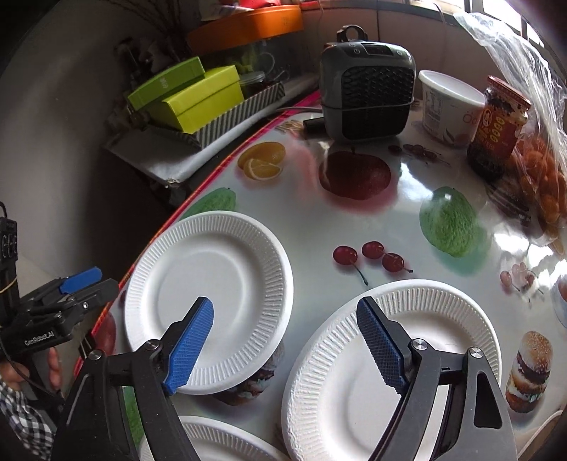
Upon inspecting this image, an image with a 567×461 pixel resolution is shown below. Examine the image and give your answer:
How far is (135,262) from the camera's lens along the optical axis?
23.1 cm

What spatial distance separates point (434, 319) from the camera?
127 mm

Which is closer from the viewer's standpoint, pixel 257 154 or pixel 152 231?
pixel 257 154

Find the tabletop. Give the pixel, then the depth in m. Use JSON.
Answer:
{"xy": [408, 199], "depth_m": 0.195}

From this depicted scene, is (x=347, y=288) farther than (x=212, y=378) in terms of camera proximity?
Yes

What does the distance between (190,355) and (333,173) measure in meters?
0.22

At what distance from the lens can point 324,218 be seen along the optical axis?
20.4 cm

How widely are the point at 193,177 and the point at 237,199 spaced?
16.4 cm

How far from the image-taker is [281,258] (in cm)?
17.9

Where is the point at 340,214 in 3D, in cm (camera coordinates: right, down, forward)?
(5.4, -2.5, 20.2)

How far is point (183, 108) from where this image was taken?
29.9cm

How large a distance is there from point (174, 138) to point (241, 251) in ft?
1.11

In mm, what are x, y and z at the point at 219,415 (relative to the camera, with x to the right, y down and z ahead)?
(-51, 141, 130)

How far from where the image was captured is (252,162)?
268 mm

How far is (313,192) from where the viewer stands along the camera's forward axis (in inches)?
8.80

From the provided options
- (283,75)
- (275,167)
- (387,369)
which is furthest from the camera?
(283,75)

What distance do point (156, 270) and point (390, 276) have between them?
226 mm

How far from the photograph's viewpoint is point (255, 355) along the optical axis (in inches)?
5.47
